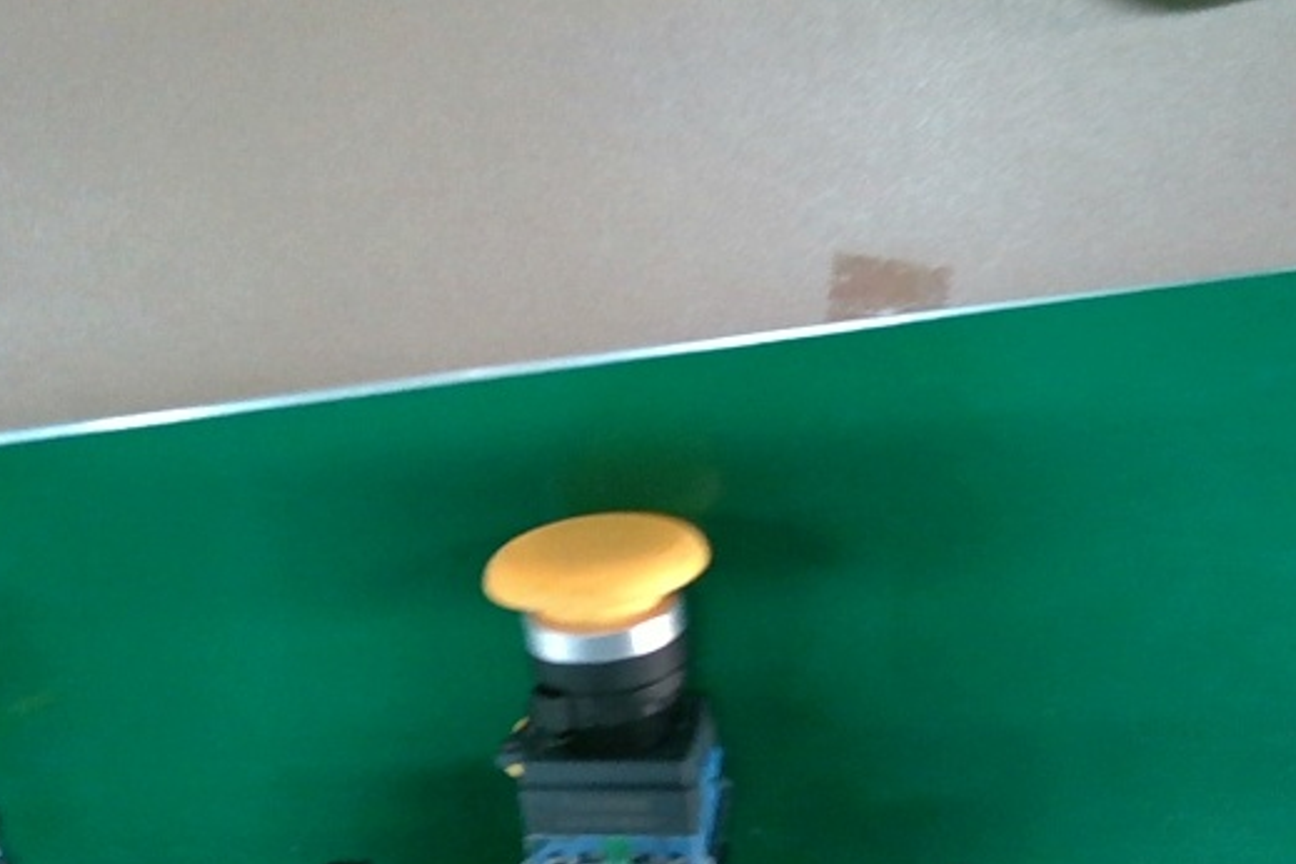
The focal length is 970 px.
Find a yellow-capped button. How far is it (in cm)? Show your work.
Location: (595, 573)
Endpoints: (485, 571), (700, 571)
Span in pixels = 700 − 485 = 215 px
True span ≈ 3.8 cm
Depth = focal length × true span ÷ span in pixels = 970 × 3.8 ÷ 215 = 17.1 cm
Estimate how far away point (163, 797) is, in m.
0.213
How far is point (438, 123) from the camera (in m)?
0.242
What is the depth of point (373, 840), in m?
0.210
